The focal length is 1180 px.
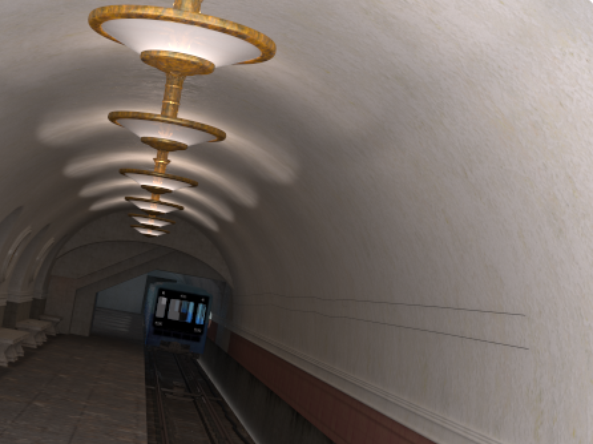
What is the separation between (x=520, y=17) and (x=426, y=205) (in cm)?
411

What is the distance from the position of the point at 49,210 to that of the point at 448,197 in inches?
601

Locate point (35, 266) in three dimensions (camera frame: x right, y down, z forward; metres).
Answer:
(-6.28, 1.06, 27.96)

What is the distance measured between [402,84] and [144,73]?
4.09 metres

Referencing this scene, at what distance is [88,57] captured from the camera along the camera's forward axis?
10.7 metres

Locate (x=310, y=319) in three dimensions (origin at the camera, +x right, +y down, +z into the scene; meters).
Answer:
(0.22, 1.57, 19.04)

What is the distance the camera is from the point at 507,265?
8578 mm

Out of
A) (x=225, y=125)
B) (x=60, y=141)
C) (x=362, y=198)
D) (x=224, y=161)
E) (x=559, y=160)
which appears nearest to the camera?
(x=559, y=160)

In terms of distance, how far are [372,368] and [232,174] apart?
5.36 metres

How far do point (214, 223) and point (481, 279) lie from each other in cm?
1934

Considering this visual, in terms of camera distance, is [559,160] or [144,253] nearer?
[559,160]

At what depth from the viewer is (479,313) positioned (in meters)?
9.56

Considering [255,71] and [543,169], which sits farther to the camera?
[255,71]

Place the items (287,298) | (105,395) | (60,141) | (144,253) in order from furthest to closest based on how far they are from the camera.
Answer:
(144,253)
(287,298)
(105,395)
(60,141)

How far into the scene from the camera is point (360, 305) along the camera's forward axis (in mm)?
14576

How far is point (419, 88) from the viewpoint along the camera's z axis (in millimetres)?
8091

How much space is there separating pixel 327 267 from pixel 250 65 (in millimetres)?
6419

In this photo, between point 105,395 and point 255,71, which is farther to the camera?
point 105,395

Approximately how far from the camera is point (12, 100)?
1146cm

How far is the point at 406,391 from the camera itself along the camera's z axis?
12.1 metres

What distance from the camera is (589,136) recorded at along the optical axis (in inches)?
248

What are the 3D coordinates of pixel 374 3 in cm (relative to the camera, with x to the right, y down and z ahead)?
(45, -130, 719)

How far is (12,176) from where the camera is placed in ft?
52.7
